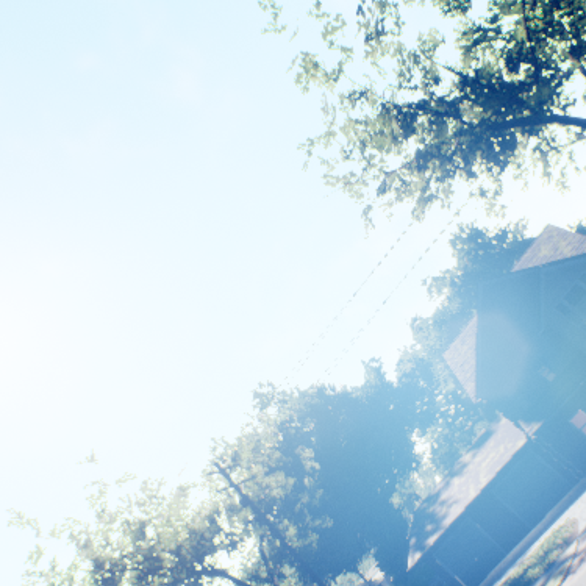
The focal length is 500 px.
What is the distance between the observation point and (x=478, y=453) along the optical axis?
2960 cm

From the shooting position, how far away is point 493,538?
2599 centimetres

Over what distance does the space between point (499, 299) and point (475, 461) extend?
1041 centimetres

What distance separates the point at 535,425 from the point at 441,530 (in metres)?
8.25

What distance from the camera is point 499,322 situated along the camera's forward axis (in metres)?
27.4

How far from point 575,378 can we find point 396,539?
3805cm

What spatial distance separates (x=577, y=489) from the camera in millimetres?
22630

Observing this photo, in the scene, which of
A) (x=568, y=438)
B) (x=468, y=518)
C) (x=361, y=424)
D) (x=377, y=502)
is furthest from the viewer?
(x=361, y=424)

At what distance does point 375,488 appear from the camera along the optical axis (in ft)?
181

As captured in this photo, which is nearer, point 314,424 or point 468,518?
point 468,518

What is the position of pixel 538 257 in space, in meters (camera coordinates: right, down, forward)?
(15.59, -2.21, 30.03)

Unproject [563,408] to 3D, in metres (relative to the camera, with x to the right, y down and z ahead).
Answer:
(14.88, 6.35, 24.93)

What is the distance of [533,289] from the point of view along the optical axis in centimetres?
2661

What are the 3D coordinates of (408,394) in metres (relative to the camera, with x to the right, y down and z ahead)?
(14.54, 12.75, 59.39)

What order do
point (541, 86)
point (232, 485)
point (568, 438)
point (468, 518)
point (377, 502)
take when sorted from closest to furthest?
point (541, 86) < point (232, 485) < point (568, 438) < point (468, 518) < point (377, 502)

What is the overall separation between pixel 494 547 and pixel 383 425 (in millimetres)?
33077

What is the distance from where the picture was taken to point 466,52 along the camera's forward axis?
18.3 m

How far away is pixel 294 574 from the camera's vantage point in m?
57.7

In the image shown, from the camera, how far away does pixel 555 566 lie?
1530 cm

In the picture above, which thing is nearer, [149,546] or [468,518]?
[468,518]

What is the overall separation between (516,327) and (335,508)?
38236 mm

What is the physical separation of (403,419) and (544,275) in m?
36.9

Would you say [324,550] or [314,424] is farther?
[314,424]
